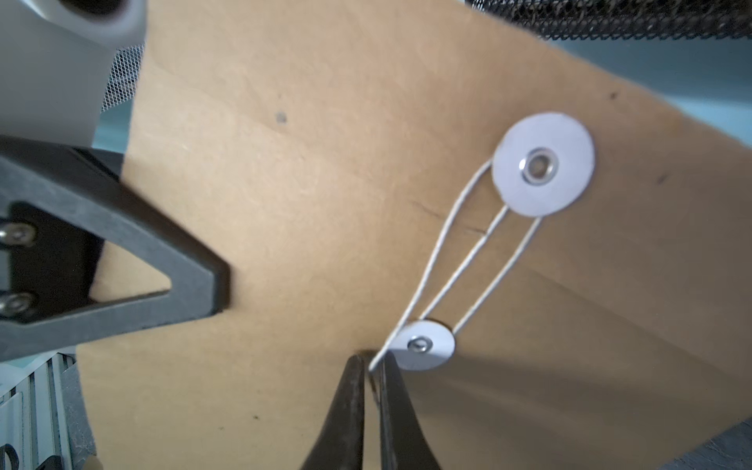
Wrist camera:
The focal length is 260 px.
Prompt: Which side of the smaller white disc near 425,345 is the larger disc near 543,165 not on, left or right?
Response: left

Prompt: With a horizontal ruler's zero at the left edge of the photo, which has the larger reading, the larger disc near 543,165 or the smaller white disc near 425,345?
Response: the larger disc

